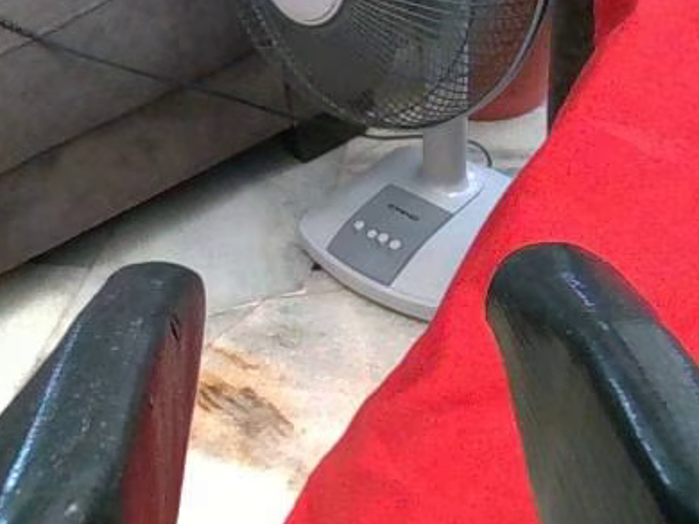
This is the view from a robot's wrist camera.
How much distance separates the camera from the surface at (676, 151)?
a) 153.0 centimeters b) 32.0 centimeters c) 334.6 centimeters d) 69.9 centimeters
Answer: b
Could you estimate how far the surface at (31, 329) is from the camera?
a) 82.1 centimeters b) 142.3 centimeters c) 47.4 centimeters
Answer: a
I need to know which of the surface at (696, 316) and the surface at (371, 223) is farther from the camera.
a) the surface at (371, 223) b) the surface at (696, 316)
Answer: a
